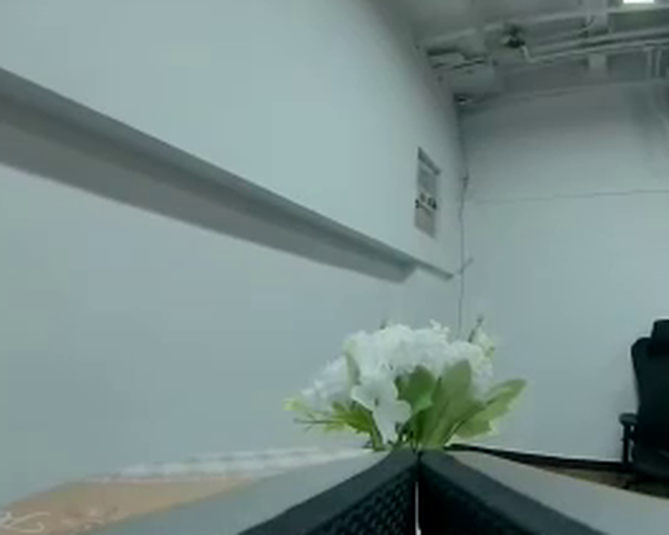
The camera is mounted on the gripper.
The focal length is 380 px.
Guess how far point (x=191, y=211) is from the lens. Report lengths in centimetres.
~128.2 cm

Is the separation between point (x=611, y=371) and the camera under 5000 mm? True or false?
true

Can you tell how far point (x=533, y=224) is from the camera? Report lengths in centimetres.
~253.6 cm

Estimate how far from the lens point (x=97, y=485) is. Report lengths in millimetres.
~564 mm

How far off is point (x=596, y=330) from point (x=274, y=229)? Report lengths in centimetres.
~221.0 cm

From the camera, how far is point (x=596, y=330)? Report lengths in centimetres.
~222.0 cm

